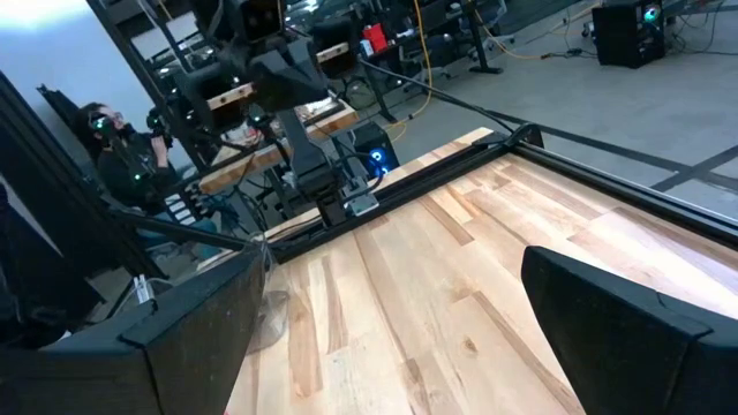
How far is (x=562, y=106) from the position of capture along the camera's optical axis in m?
3.113

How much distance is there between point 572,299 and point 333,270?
0.579m

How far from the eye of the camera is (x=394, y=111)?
16.152 ft

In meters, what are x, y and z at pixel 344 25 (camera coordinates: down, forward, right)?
(-0.197, 0.405, -0.023)

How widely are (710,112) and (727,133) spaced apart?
30.4cm

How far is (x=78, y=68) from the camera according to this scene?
246.6 cm

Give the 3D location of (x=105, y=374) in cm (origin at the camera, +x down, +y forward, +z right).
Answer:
(2.2, 5.0, -3.5)

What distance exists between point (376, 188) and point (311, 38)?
475mm

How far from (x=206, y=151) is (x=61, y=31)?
55.51 inches

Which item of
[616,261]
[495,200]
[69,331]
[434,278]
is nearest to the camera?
[616,261]

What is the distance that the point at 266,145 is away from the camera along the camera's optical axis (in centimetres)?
178.4

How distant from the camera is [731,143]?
1.901 m

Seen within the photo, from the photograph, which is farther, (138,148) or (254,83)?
(138,148)

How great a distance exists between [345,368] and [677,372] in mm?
436

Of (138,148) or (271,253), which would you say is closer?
(271,253)

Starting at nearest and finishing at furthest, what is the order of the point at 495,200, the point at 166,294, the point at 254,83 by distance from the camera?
the point at 166,294
the point at 254,83
the point at 495,200

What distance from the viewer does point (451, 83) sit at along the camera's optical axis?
5127 mm

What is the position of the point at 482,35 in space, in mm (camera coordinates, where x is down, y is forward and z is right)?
(-2508, 5418, 1700)

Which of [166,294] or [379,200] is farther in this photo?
[379,200]

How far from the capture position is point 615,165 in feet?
7.064

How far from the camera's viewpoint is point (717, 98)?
2.297 metres

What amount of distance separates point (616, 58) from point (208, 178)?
3.559 meters

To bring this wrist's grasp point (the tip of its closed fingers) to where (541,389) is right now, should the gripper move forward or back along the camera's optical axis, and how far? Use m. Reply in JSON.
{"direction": "forward", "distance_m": 0.236}

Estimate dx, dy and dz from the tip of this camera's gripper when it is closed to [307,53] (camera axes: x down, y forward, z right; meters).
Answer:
(-0.171, 0.260, -0.067)

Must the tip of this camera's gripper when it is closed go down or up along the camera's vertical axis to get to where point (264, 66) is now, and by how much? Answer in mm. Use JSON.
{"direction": "up", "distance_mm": 153}

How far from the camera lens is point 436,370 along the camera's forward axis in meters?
0.405

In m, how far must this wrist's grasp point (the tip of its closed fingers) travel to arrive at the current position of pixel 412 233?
0.546
